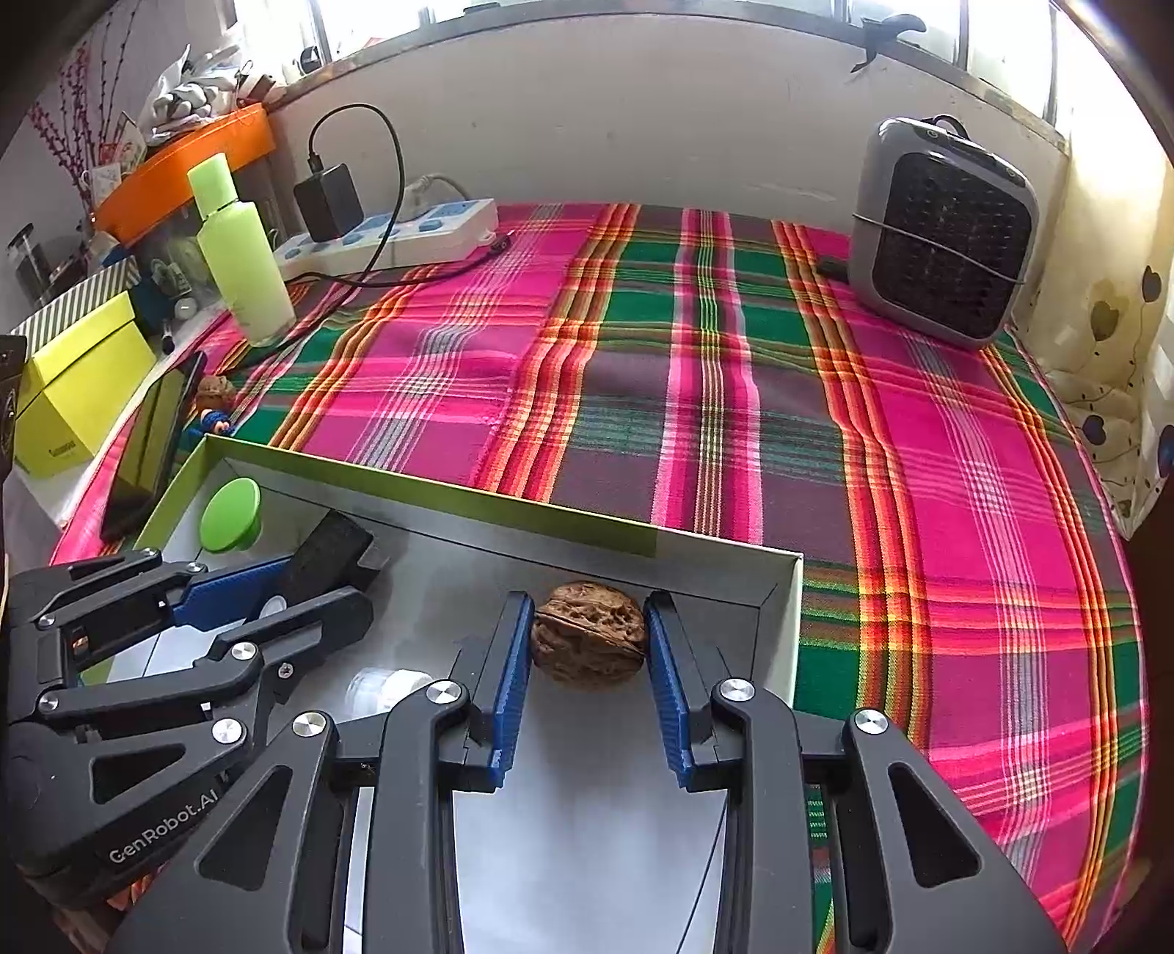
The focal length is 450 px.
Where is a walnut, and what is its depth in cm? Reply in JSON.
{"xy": [588, 637], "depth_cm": 10.6}
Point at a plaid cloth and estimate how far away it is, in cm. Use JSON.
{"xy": [662, 365], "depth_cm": 19.9}
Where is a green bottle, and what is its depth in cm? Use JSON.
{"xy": [234, 243], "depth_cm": 19.9}
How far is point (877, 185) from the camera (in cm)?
16.6
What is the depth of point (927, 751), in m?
0.094
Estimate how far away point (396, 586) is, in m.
0.145
